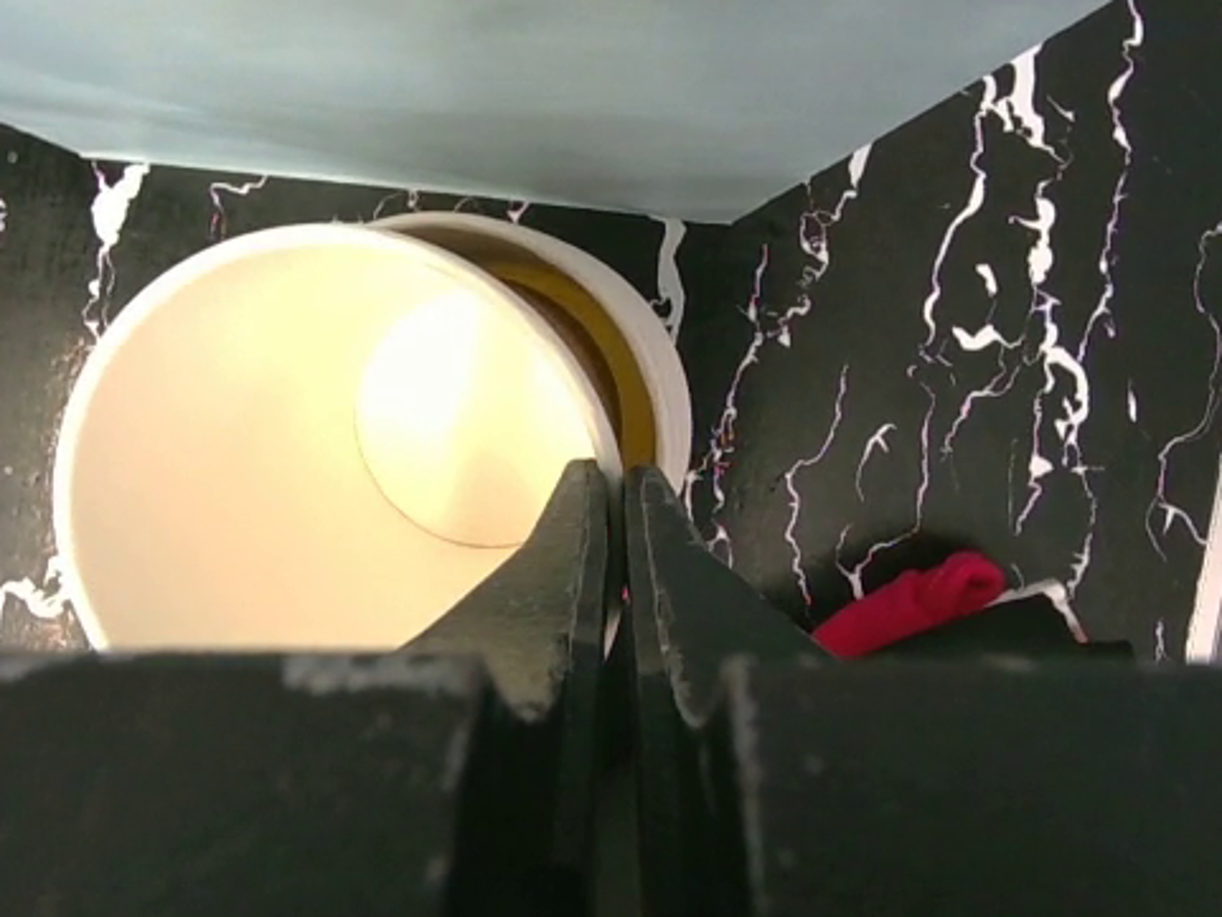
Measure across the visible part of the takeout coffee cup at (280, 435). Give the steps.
Actual size ≈ 8.3 cm
Endpoints: (59, 435), (613, 435)
Size in the image = 613 - 59 = 554 px
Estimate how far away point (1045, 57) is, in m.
0.339
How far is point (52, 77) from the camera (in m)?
0.171
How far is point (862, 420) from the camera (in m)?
0.338
